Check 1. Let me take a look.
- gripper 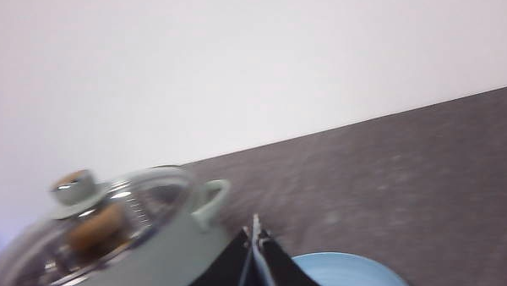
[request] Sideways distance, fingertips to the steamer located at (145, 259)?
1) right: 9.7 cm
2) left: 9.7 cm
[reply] 2) left: 9.7 cm
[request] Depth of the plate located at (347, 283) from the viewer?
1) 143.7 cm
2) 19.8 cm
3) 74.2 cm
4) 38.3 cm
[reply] 4) 38.3 cm
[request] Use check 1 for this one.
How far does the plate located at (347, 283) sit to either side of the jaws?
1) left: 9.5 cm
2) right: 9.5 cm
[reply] 2) right: 9.5 cm
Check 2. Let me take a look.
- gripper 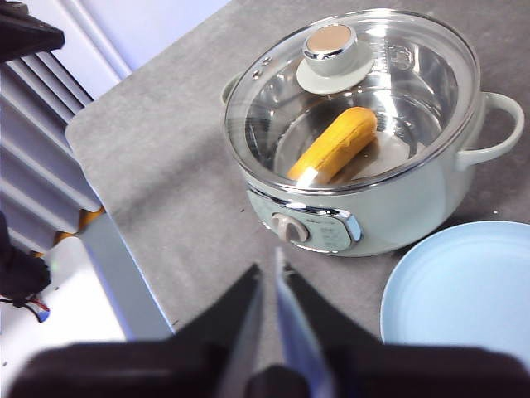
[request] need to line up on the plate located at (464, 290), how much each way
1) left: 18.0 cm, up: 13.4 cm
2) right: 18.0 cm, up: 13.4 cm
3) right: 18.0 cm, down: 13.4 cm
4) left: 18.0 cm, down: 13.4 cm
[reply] 3) right: 18.0 cm, down: 13.4 cm
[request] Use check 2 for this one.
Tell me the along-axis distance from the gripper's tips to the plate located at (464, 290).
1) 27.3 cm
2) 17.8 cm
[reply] 2) 17.8 cm
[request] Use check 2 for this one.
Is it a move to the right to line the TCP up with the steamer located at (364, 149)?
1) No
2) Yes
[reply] 2) Yes
